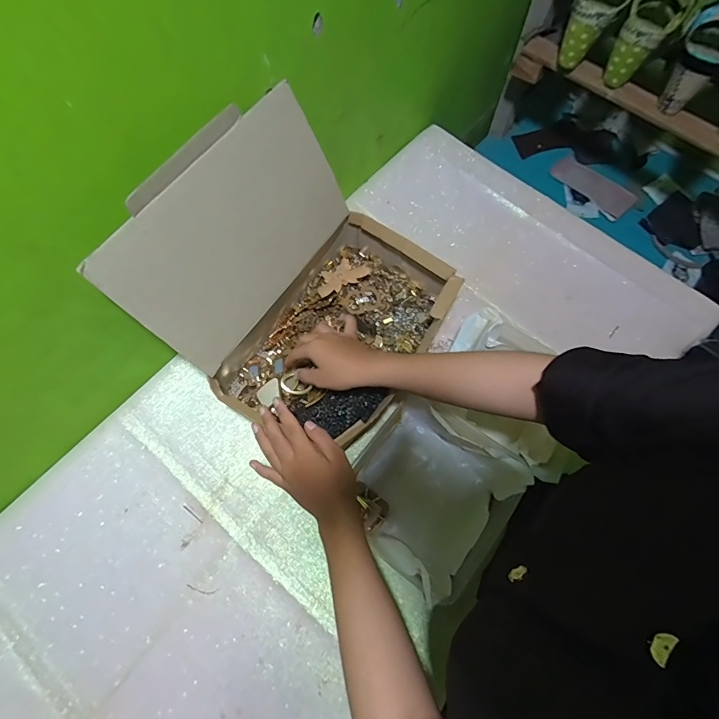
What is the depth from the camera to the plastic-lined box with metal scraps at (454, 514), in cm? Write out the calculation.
Edge pixels: (526, 467), (427, 604)
Actual span across the line of sight ~ 22.6 cm
Apparent span = sqrt((526 - 427)**2 + (604 - 467)**2) = 169 px
Focal length ~ 400 px
Depth = focal length * actual span / apparent span = 400 * 22.6 / 169 = 53.5 cm
